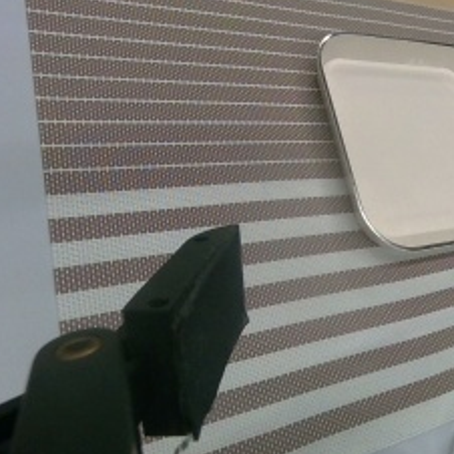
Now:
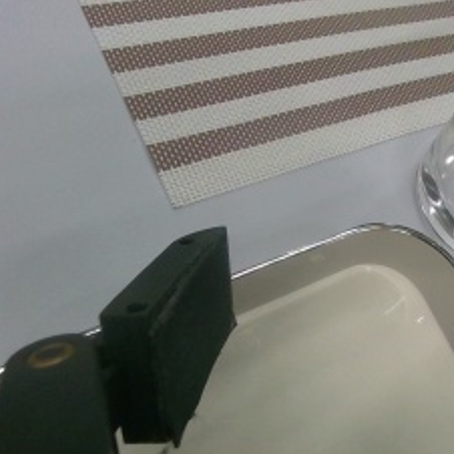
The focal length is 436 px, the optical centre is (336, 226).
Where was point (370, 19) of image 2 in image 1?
[338, 323]
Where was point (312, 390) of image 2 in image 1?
out of view
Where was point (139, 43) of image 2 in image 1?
hidden
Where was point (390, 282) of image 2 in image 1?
out of view
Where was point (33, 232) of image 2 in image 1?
out of view
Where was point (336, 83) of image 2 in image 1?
[285, 406]
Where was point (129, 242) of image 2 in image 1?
out of view
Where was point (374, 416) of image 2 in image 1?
out of view
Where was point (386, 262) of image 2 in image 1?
out of view
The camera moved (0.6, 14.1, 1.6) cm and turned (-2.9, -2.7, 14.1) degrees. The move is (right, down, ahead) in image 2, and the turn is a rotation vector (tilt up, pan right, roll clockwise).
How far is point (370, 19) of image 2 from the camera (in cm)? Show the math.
In image 1: (338, 323)
Lens distortion: small
Without the rotation = (338, 323) rotated by (2.9, 2.7, -14.1) degrees = (379, 295)
Disparity in y = 295 - 19 = 276 px
Pixels from centre = 295 - 226 = 69 px
Depth = (focal length * move down - pixels from centre * move ahead) / disparity = (436 * 14.1 - 69 * 1.6) / 276 = (6147.6 - 110.4) / 276 = 6037.2 / 276 = 21.9 cm
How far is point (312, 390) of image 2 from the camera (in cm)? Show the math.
In image 1: out of view, so can't triangulate
Depth ~ 14.0 cm
